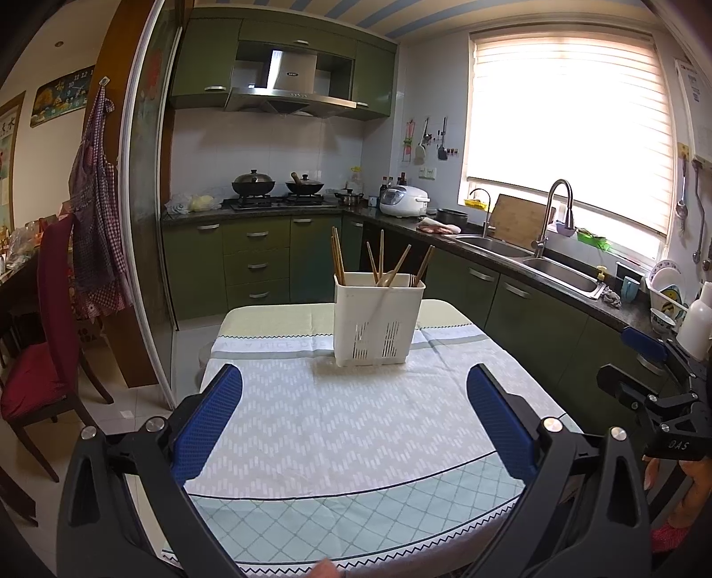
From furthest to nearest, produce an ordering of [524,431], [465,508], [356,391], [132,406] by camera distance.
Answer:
[132,406]
[356,391]
[465,508]
[524,431]

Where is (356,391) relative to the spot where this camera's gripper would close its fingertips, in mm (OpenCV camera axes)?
(4, 126, 289)

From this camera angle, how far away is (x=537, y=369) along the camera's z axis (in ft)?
2.753

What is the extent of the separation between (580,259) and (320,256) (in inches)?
67.20

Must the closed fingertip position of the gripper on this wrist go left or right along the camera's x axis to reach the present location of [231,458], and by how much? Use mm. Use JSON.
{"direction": "left", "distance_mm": 154}

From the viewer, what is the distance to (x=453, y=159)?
1.657m

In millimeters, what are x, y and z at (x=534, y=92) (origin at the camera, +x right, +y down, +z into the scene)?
(1082, -1191, 1030)

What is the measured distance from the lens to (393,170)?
210.8cm

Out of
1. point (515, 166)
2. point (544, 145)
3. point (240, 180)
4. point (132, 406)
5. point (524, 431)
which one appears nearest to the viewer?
point (524, 431)

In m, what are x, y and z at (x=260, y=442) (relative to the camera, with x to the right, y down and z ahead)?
(-0.123, 0.199, 0.308)

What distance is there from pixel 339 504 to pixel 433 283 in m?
1.169

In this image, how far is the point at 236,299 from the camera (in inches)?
70.79

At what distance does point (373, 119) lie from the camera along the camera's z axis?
2147 mm

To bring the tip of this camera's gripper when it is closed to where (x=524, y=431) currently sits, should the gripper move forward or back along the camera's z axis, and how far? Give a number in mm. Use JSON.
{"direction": "back", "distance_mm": 64}

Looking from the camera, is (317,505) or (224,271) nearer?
(317,505)

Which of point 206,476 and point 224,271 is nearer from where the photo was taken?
point 206,476

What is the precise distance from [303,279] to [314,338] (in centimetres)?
150.2

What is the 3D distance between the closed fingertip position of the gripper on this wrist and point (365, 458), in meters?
0.249

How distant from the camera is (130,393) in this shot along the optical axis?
3.428ft

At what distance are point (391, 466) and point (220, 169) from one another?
2.220m

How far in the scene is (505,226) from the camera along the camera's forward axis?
1.380 m

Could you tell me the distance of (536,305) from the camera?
0.836 meters

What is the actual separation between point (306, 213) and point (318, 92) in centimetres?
123.6

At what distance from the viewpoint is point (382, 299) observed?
1.390ft

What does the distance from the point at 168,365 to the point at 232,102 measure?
1749 mm

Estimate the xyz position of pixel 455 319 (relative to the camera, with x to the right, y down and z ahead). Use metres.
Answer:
(0.263, 0.072, 0.669)

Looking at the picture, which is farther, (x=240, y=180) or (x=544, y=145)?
(x=240, y=180)
